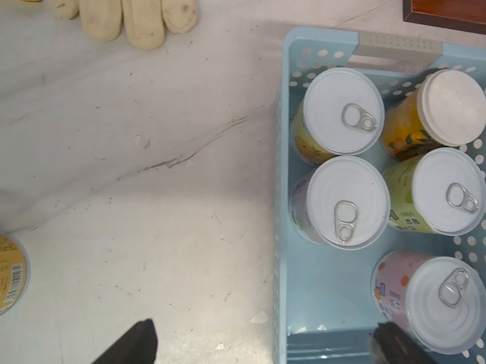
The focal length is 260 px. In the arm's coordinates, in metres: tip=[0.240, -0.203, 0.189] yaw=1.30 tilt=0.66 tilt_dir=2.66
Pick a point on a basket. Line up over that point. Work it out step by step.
Basket: pixel (327, 317)
Where the gripper would land: (242, 274)
Offset right in the image ~ 0.088 m
Offset up in the image ~ -0.042 m
Image right, in the arm's axes = (cos(yaw), sin(yaw)) = (cos(1.30), sin(1.30)) = (0.267, 0.964)
Image up, in the arm's axes = (-sin(yaw), cos(yaw)) = (-0.964, 0.267)
Move = offset right * image right + offset up * image up = 0.088 * (0.267, 0.964) + (-0.042) * (-0.964, 0.267) = (0.064, 0.074) m
Goal = tip + move = (0.240, -0.203) + (0.064, 0.074) = (0.304, -0.129) m
Distance to move = sqrt(0.064**2 + 0.074**2) = 0.098 m
Lined up before the move (within 0.02 m)? 0.098 >= 0.02, so no
